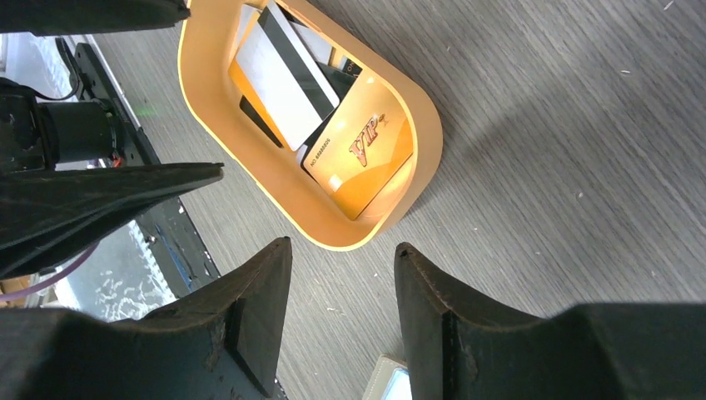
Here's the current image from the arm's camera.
Query: What's the camera's distance to pixel (622, 22)? In millimetres, please.
Result: 144 millimeters.
Query: Given 90 millimeters, is pixel (540, 306) nearer the camera than that?
Result: Nope.
Query: depth of pixel (628, 251)
In millimetres, please.
Result: 160 millimeters.
Query: Need to know the nearer one: pixel (546, 366) or pixel (207, 320).
Result: Pixel (546, 366).
Query: Pixel (329, 45) and pixel (314, 298): which one is nearer to the camera?
Result: Pixel (329, 45).
Query: What distance separates pixel (622, 22) from pixel (314, 298)? In millimetres, please.
Result: 249 millimeters.
Query: What distance is there between pixel (207, 320) and pixel (628, 251)? In millimetres, please.
Result: 178 millimeters.
